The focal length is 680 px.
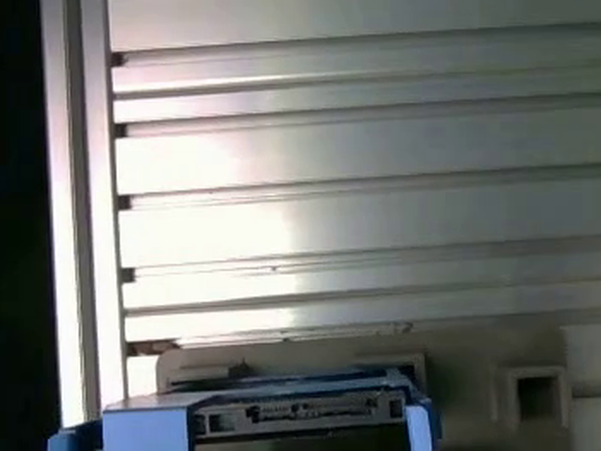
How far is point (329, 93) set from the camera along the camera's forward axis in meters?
0.383

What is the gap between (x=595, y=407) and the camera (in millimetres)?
343

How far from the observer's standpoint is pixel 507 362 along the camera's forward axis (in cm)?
34.8

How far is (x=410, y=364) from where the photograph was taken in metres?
0.316

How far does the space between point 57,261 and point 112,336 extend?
5.1cm

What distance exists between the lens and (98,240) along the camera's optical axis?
385 mm

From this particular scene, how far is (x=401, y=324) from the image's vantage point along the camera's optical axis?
0.362 m

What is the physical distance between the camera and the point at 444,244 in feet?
1.197

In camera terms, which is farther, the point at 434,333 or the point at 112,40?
the point at 112,40

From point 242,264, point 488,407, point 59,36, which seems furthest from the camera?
point 59,36

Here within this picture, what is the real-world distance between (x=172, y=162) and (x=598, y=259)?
0.788 ft

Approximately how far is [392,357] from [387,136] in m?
0.123

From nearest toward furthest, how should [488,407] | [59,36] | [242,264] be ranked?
[488,407] < [242,264] < [59,36]

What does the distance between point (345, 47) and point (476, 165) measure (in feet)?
0.323

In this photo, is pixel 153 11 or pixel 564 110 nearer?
pixel 564 110

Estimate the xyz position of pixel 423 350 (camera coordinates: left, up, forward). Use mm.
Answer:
(-66, -67, 354)

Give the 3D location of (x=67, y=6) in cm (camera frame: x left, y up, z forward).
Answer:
(12.7, 12.0, 40.3)

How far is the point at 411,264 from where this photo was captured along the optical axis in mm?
365

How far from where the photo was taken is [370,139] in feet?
1.236

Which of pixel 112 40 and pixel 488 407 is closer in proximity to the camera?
pixel 488 407

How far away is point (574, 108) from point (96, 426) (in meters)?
0.291

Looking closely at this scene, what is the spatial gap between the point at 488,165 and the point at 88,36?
23.2 cm

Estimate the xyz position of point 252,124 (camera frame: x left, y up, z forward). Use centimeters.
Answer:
(2.5, 5.5, 38.5)
